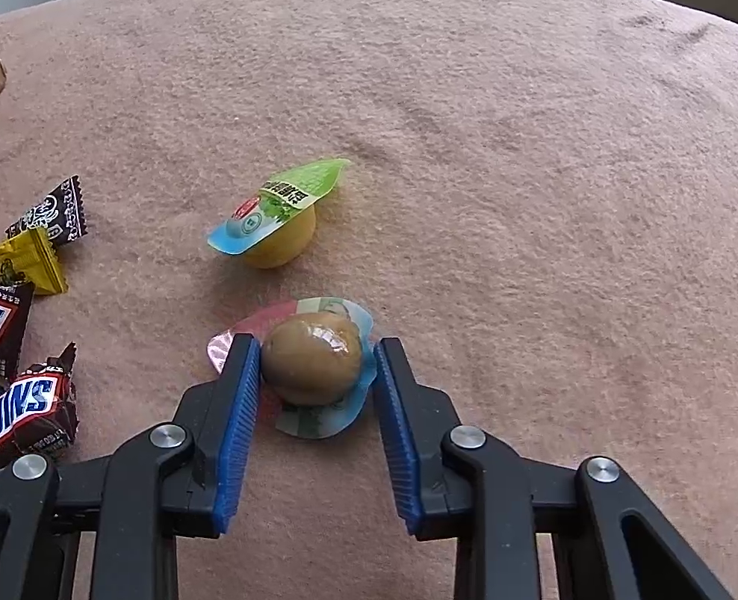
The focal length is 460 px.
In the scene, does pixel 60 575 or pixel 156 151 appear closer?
pixel 60 575

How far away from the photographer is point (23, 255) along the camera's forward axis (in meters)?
0.138

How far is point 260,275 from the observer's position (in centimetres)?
14.4

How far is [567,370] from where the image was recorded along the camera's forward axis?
12.7 centimetres

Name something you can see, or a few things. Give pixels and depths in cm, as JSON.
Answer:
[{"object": "brown jelly cup", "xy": [313, 370], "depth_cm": 11.4}, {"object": "yellow jelly cup", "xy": [276, 228], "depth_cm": 12.1}]

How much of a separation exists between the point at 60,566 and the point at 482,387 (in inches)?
4.40

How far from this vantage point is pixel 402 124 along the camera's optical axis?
0.516 ft

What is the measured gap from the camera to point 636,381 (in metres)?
0.123

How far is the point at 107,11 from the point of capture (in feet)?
0.664

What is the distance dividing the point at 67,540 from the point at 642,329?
0.157 m

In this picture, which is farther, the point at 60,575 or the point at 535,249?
the point at 535,249

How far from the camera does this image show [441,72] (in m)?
0.163

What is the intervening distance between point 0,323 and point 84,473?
10.1cm

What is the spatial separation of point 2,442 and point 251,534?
0.261 ft

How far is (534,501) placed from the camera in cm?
7.4

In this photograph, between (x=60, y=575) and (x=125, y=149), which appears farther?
(x=125, y=149)

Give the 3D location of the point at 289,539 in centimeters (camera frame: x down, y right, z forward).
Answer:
(6.9, -2.0, 11.7)

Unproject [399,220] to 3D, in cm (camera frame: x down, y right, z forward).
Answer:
(-2.5, 1.0, 14.6)
